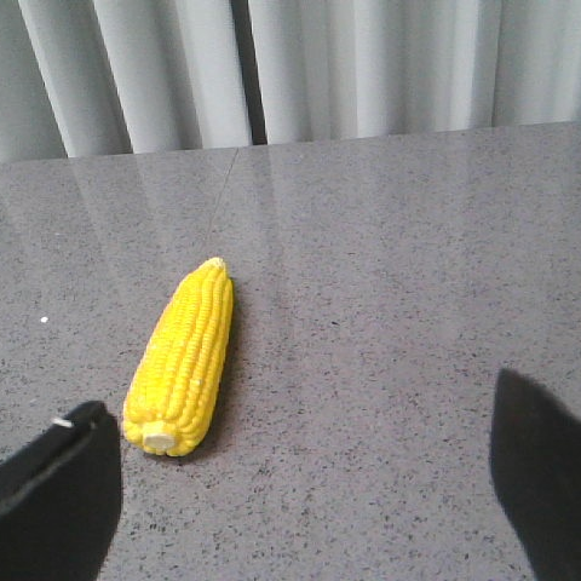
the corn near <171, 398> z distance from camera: 33 cm
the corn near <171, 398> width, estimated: 5 cm
